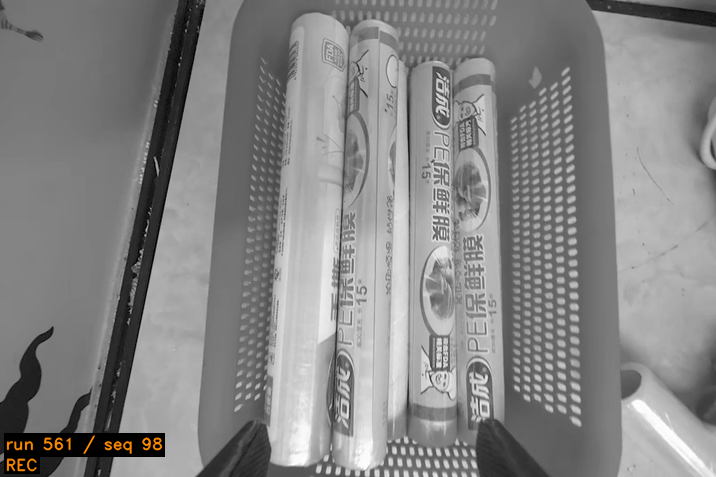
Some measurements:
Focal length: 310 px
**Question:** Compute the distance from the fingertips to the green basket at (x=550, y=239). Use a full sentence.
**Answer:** The gap between the jaw tips and the green basket at (x=550, y=239) is about 212 mm.

